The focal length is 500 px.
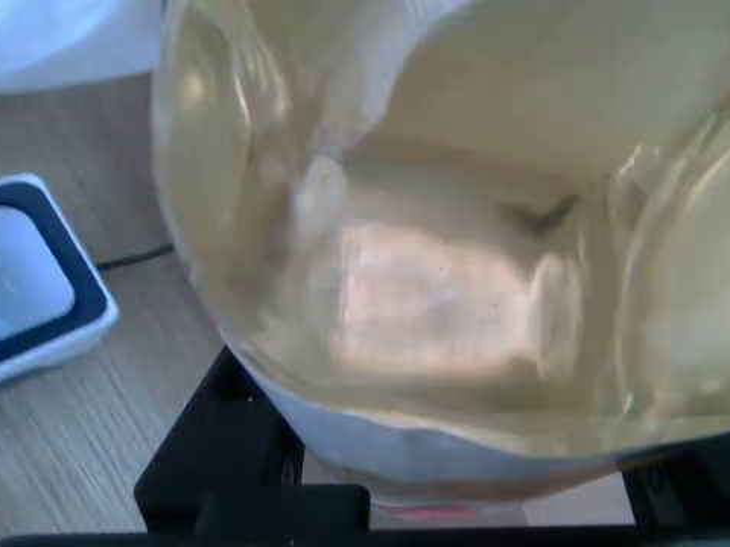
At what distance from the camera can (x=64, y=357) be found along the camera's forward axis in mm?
313

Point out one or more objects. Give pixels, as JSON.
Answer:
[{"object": "bottle", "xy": [525, 259]}]

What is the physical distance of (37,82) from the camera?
0.35 m

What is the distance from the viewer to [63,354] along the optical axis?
1.014 feet

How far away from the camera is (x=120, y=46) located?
381 millimetres

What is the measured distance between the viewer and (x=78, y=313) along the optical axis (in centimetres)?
30.9
